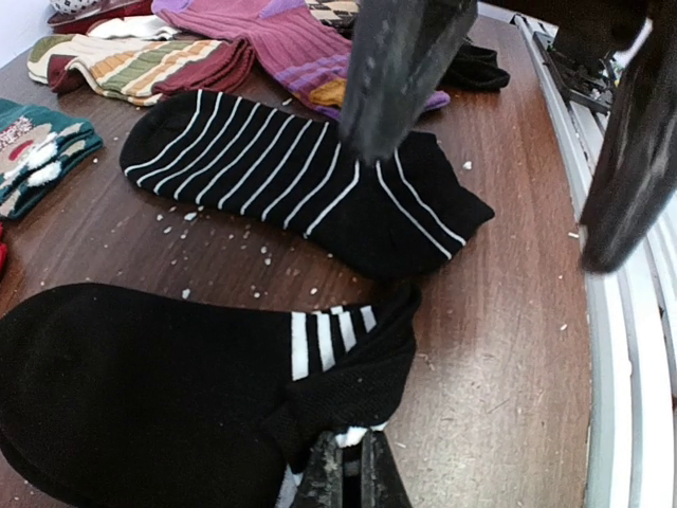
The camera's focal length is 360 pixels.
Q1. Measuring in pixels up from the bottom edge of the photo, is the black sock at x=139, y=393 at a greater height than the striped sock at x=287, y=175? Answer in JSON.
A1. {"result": "no"}

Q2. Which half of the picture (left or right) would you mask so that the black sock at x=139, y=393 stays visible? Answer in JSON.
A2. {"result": "right"}

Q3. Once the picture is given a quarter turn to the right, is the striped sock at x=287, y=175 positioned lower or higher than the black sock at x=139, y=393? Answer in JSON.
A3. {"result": "lower"}

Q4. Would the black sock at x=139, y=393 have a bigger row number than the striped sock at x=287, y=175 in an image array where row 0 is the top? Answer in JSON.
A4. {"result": "yes"}

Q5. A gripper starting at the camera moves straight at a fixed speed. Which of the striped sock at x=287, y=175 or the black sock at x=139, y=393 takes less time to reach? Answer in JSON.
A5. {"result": "the black sock"}

